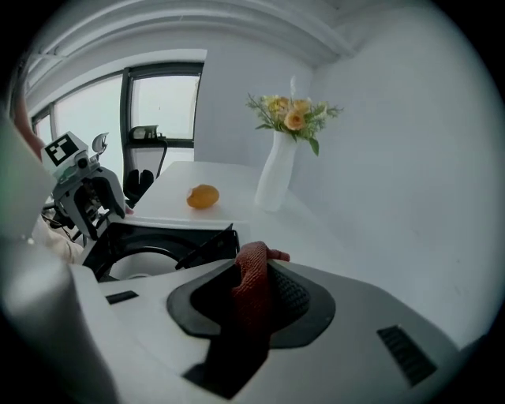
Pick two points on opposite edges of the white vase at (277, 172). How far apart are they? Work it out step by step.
Actual span ≈ 8.2 cm
Edge pixels: (264, 168), (290, 176)
Apparent span = sqrt((290 - 264)^2 + (176 - 168)^2) = 27 px
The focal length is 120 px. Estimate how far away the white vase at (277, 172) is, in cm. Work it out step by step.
Distance from the camera = focal length * actual span / apparent span = 120 * 8.2 / 27 = 36.4 cm
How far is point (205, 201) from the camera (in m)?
0.319
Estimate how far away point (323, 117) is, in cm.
17.7
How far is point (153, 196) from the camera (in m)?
0.333
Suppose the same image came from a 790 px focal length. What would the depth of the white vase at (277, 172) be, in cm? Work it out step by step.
Distance from the camera = focal length * actual span / apparent span = 790 * 8.2 / 27 = 239.9 cm
